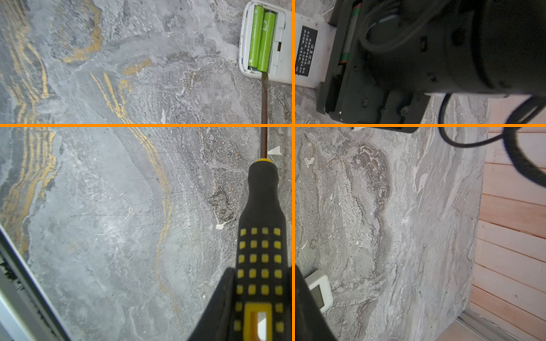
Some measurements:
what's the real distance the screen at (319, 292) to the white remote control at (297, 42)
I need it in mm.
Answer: Around 276 mm
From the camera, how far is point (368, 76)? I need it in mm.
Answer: Around 126 mm
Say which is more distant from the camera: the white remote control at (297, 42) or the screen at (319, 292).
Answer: The screen
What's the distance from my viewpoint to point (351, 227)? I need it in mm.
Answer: Around 293 mm
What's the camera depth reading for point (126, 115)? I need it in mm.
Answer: Around 146 mm
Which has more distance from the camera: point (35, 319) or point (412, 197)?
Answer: Point (412, 197)
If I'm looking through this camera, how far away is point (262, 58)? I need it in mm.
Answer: Around 169 mm
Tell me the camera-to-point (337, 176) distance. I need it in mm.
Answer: Around 261 mm
